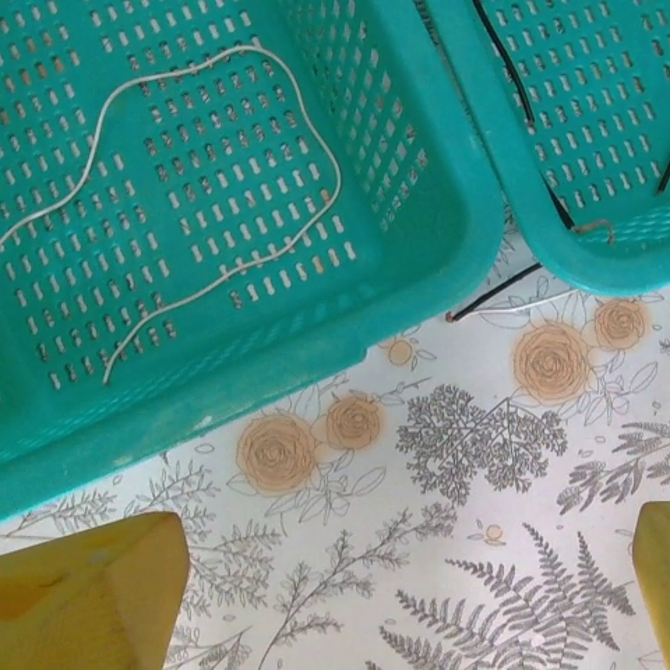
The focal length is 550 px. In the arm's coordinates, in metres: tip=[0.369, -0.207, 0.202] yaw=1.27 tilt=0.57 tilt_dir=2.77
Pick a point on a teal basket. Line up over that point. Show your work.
Teal basket: pixel (214, 170)
Where the gripper would land: (392, 446)
Gap right in the picture ≈ -0.089 m
Gap up in the picture ≈ 0.142 m
Picture right, in the arm's axes = (cos(yaw), sin(yaw)) = (cos(1.27), sin(1.27)) = (0.296, 0.955)
Picture up, in the arm's axes = (-sin(yaw), cos(yaw)) = (-0.955, 0.296)
Move = gap right · picture right + gap up · picture up = -0.089 · (0.296, 0.955) + 0.142 · (-0.955, 0.296) = (-0.162, -0.043) m
Goal = tip + move = (0.369, -0.207) + (-0.162, -0.043) = (0.207, -0.250) m
Length of the move = √((-0.162)² + (-0.043)²) = 0.168 m
Lined up before moving (within 0.02 m)? 0.168 ≥ 0.02, so no
